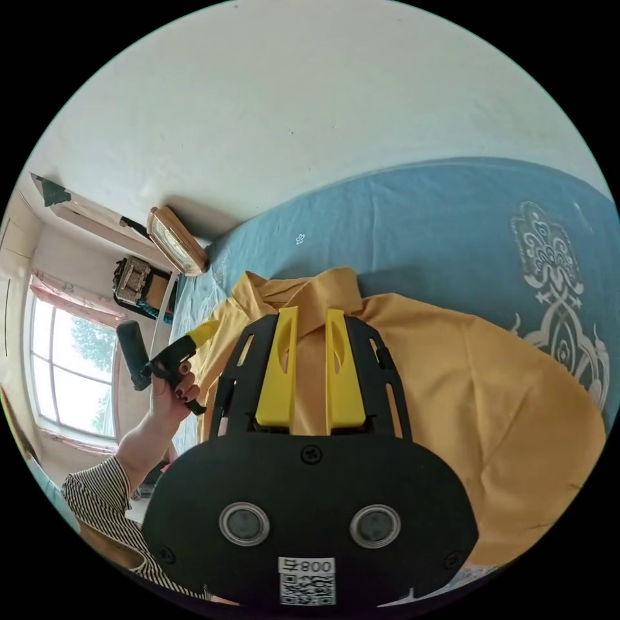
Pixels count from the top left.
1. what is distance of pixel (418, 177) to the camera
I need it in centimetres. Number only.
23.2
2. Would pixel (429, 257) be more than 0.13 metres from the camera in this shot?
yes
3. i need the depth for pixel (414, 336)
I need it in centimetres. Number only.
18.5
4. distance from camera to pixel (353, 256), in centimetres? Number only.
28.1
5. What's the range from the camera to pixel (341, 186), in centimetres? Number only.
33.9
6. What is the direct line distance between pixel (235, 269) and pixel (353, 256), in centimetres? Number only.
42.3
